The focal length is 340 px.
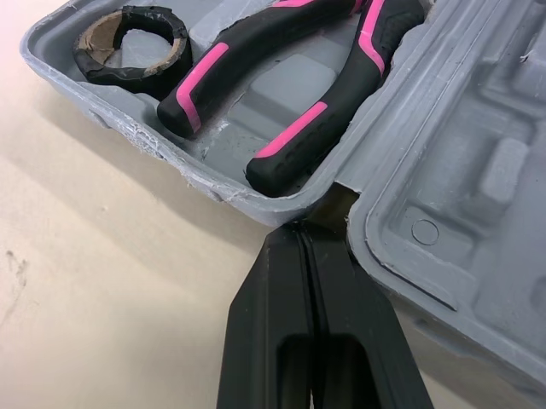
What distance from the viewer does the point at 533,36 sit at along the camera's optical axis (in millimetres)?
114

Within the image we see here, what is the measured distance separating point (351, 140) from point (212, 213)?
0.153 ft

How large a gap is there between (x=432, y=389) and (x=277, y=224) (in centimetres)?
5.4

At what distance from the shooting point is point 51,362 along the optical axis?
0.284 ft

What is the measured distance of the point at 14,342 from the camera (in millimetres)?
89

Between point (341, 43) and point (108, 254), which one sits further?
point (341, 43)

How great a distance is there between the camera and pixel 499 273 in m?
0.082

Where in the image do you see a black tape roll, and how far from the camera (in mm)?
(128, 43), 126 mm

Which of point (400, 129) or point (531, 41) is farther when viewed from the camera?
point (531, 41)

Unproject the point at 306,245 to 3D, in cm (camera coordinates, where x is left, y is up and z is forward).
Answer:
(-0.8, -1.0, 8.2)

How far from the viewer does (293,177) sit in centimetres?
9.3

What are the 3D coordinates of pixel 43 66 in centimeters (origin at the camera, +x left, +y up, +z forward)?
(7.3, 4.5, 10.7)

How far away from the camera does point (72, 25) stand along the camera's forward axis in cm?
12.0

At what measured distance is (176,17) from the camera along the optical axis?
126 mm

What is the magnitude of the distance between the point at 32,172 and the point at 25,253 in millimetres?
30

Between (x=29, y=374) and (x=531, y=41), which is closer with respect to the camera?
(x=29, y=374)

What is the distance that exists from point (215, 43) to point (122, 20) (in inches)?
1.73

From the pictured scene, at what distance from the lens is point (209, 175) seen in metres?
0.087
